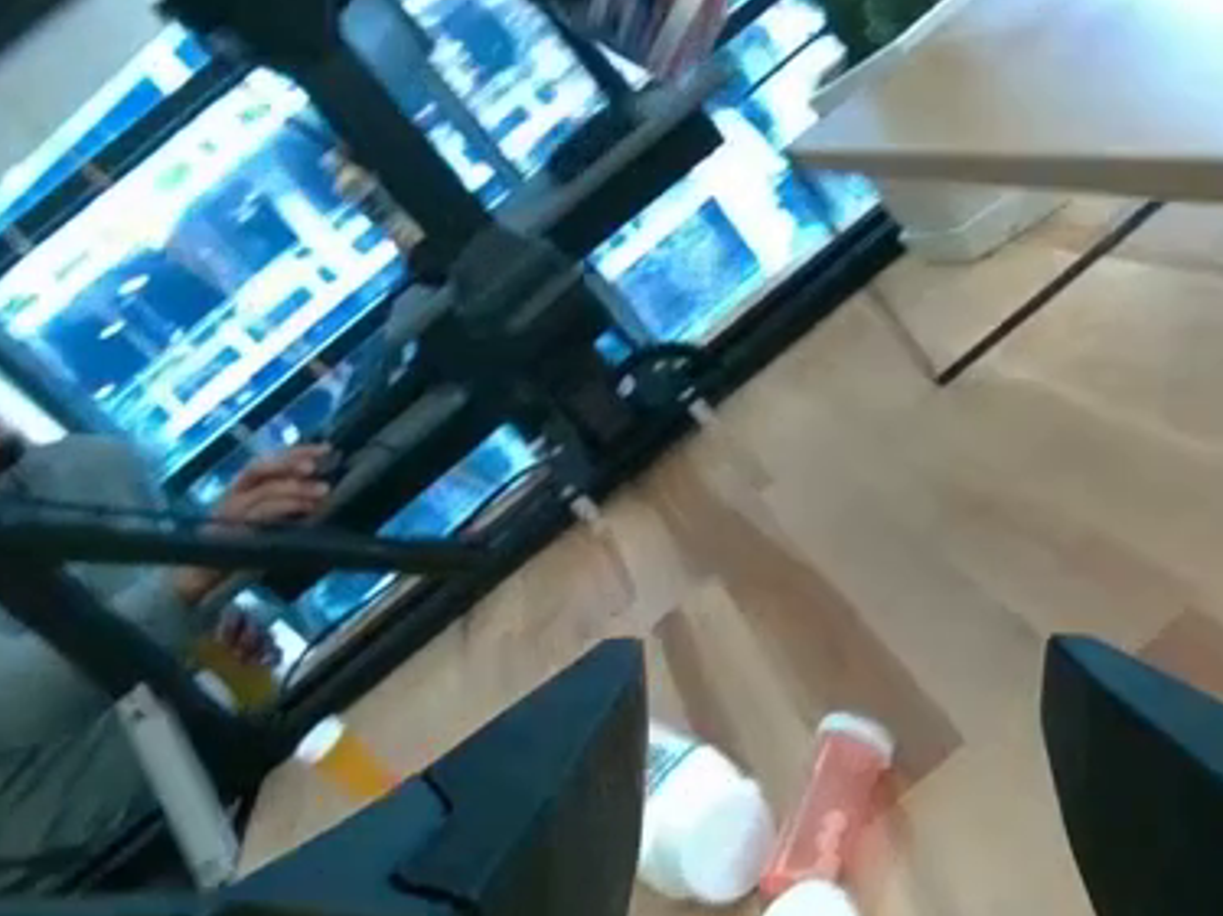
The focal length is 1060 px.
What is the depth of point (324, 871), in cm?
6.1
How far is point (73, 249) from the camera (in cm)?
315.7
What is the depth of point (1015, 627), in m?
0.38
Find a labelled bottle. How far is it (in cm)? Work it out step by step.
Position in the image: (709, 832)
Endpoints: (703, 900), (714, 750)
Size in pixels = sqrt((714 - 703)^2 + (900 - 750)^2) = 150 px
Actual size: about 5.0 cm
Depth = focal length * actual size / size in pixels = 1060 * 5.0 / 150 = 35.3 cm
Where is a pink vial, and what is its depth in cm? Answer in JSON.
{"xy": [852, 741], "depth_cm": 35.7}
